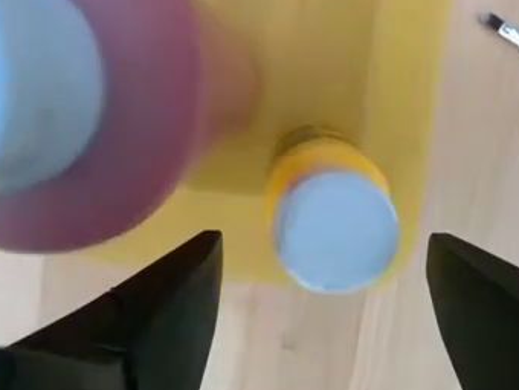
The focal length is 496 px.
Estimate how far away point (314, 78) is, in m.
0.199
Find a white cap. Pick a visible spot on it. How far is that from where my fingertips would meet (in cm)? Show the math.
Where the fingertips would meet: pixel (323, 253), depth ≈ 11.0 cm
White cap: pixel (336, 227), depth ≈ 10.4 cm
Forward = object depth - fingertip depth = 10.4 - 11.0 = -0.6 cm
Right of the fingertips ≈ 0.2 cm
Down from the fingertips ≈ -0.6 cm
Straight-line distance = √(forward² + right² + down²) = √((-0.6)² + 0.2² + (-0.6)²) = 0.9 cm
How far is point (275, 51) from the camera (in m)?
0.198
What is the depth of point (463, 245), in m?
0.098
